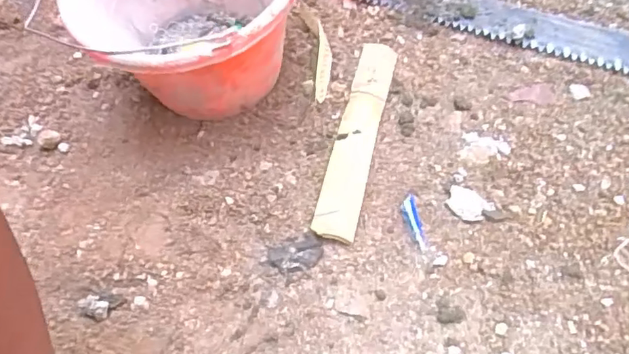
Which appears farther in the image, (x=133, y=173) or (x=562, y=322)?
(x=133, y=173)

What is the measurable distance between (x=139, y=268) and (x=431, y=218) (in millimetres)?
284

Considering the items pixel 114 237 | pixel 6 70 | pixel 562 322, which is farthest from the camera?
pixel 6 70

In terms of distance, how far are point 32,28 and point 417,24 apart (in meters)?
0.489

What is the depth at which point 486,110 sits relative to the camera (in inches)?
23.35

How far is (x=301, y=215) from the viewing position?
540mm

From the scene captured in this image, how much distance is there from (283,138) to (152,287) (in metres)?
0.208

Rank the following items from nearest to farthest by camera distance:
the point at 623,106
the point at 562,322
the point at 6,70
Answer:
1. the point at 562,322
2. the point at 623,106
3. the point at 6,70

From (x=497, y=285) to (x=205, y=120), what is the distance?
0.354m

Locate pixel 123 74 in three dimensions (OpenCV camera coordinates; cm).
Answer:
(-23.5, -12.5, 66.3)

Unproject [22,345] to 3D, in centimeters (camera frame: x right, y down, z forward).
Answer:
(-16.5, 9.5, 30.6)

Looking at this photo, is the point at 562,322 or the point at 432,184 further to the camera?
the point at 432,184

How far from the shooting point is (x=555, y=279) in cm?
48.9

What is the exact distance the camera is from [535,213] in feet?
1.714

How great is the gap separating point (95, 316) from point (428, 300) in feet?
0.996

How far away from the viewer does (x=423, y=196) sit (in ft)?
1.772

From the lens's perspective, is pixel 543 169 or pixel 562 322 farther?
pixel 543 169

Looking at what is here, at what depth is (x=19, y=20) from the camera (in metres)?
0.713

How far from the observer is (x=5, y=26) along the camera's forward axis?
27.79 inches

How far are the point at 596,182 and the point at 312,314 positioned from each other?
12.36 inches

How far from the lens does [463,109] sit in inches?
23.27

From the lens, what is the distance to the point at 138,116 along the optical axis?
2.061ft

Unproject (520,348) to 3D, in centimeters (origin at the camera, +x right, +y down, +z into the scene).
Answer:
(17.5, 14.6, 46.1)
